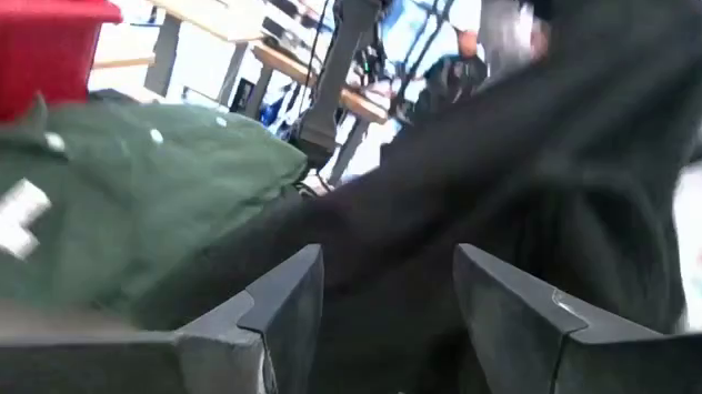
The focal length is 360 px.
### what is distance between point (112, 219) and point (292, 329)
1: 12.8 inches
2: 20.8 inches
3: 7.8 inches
1

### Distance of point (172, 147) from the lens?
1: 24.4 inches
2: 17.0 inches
2

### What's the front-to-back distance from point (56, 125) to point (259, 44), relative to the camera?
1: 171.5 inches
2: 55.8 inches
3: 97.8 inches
2

